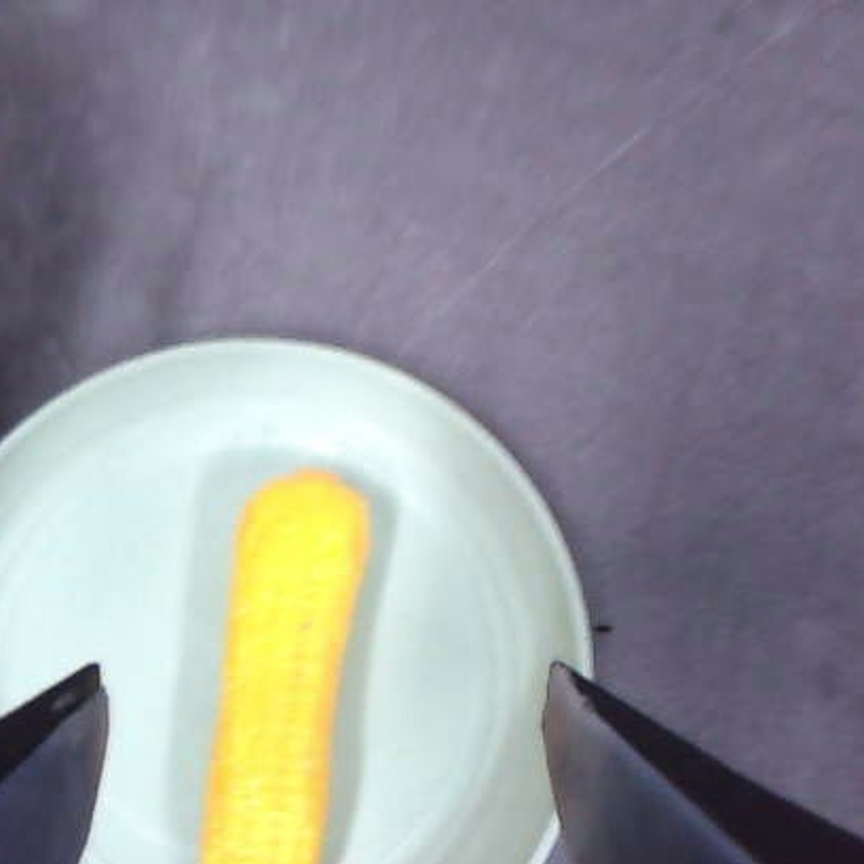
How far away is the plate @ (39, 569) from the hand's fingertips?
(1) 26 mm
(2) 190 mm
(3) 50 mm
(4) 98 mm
2
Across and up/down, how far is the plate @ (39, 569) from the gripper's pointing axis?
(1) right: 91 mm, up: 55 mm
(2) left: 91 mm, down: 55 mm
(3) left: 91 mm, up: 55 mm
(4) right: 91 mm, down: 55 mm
2
